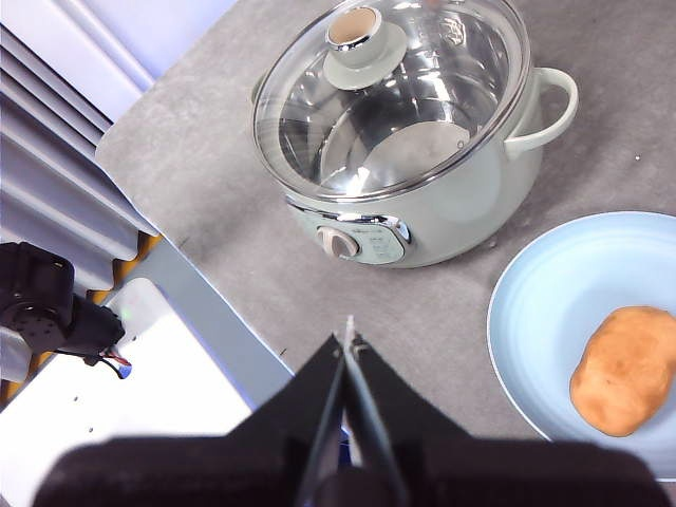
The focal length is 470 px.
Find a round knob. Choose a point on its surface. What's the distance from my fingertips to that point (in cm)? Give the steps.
Where the fingertips would meet: at (345, 344), depth ≈ 13.4 cm
Round knob: at (339, 243), depth ≈ 41.8 cm
Ahead = object depth − fingertip depth = 41.8 − 13.4 = 28.4 cm
Right of the fingertips ≈ -0.6 cm
Down from the fingertips ≈ -3.4 cm
Distance = √(ahead² + right² + down²) = √(28.4² + (-0.6)² + (-3.4)²) = 28.6 cm
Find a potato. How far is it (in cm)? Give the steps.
Location: (620, 380)
Opposite edges: (599, 429), (656, 309)
Size in pixels = √((656 − 599)² + (429 − 309)²) = 133 px
Real size ≈ 9.0 cm
Distance = focal length × real size / size in pixels = 470 × 9.0 / 133 = 31.8 cm
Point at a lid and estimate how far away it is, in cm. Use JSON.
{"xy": [420, 110], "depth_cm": 52.4}
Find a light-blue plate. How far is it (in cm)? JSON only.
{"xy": [597, 264], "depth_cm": 39.3}
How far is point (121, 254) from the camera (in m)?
1.633
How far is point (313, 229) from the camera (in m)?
0.438
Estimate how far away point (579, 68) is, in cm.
49.8
